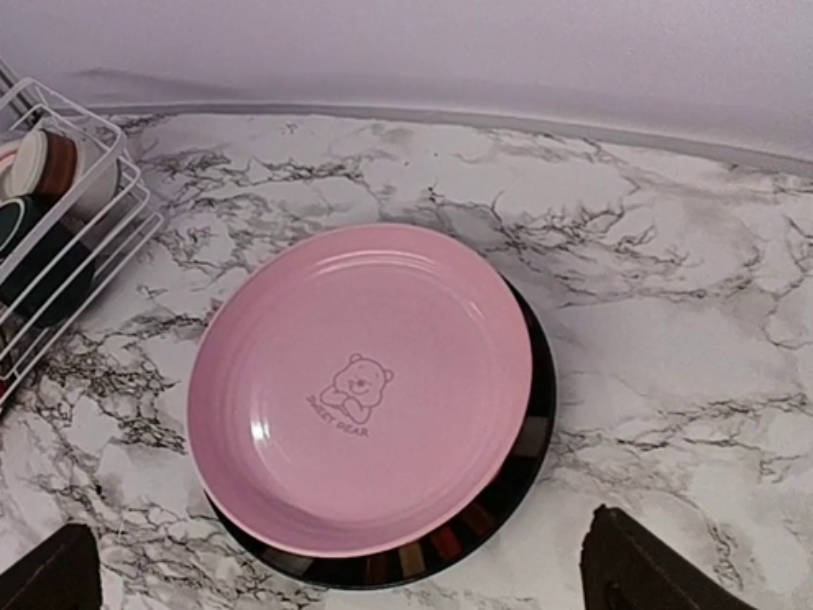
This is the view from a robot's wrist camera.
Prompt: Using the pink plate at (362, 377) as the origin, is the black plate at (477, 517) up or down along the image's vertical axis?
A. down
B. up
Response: A.

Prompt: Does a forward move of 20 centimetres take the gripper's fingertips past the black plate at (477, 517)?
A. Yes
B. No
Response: A.

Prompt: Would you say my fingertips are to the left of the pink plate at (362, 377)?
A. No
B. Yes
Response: B.

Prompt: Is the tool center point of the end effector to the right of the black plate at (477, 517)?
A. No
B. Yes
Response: A.

